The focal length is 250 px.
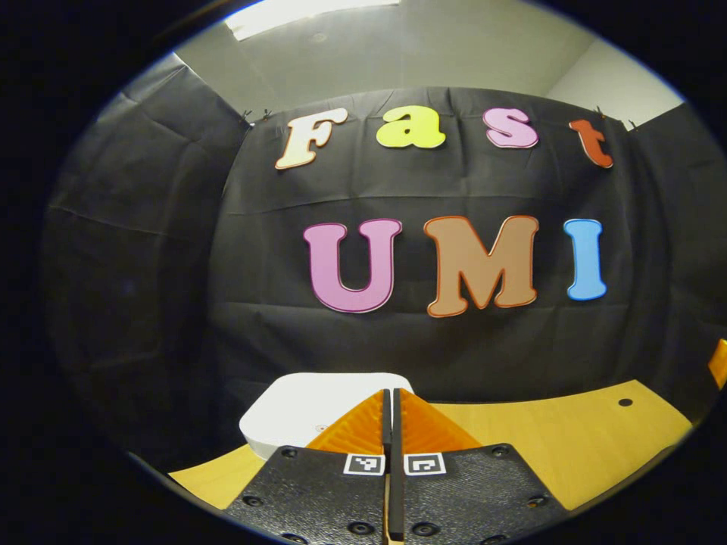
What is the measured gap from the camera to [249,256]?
0.764 meters

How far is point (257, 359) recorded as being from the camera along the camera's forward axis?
0.750 meters

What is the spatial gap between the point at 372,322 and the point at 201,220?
0.712 meters

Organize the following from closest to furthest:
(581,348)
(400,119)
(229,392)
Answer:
(581,348), (400,119), (229,392)

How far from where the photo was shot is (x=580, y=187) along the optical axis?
0.447m

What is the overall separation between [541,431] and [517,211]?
0.668 m

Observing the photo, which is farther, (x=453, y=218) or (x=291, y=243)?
(x=291, y=243)

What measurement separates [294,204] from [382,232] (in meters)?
0.312

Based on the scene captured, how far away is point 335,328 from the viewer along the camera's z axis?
27.22 inches

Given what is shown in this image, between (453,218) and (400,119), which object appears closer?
(453,218)

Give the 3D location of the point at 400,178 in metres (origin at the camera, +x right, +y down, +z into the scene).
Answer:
(0.097, -0.305, 0.626)

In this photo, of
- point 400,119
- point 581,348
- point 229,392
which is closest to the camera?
point 581,348

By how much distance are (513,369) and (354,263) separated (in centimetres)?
59.9

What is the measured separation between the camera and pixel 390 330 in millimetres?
649

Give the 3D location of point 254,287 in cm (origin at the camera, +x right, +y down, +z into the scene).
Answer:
(-37.6, 5.5, 75.7)

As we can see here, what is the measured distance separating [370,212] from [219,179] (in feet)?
2.097

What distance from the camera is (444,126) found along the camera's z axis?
1.964 ft

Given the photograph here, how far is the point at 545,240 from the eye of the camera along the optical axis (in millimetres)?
510

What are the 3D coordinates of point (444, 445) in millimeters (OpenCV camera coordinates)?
(31, 84, 72)

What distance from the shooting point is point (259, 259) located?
757 mm

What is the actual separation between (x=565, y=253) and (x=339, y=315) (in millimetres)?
691

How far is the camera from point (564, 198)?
0.475m

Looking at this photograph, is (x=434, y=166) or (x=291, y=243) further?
(x=291, y=243)
